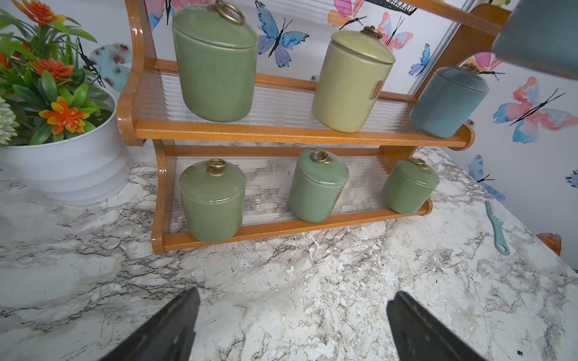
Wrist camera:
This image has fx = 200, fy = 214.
Suppose a bug flipped the camera feed horizontally. Would the sage green canister located at (x=213, y=181) then show up to the left or right of the cream-yellow canister located at (x=358, y=63)?
Answer: Right.
Splitting the picture with one vertical line so the sage green canister located at (x=213, y=181) and the blue jar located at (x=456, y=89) land on different sides, which side gets the blue jar: left or right?
Answer: Right.
Would the blue jar survive a crop that discards the left half of the image?
Answer: Yes.
